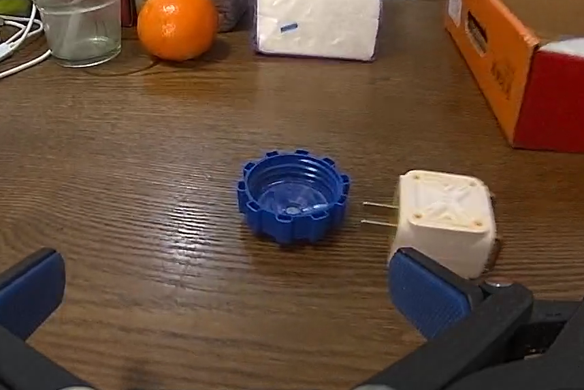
Q: If this picture were rotated 180 degrees, would the blue bottle cap at pixel x=293, y=197 end up to the right or left of the cream plug adapter?
A: right
Q: If air were blown at the cream plug adapter from the outside inward toward the photo's middle, which way would the cream plug adapter be pushed, right or left?
A: left
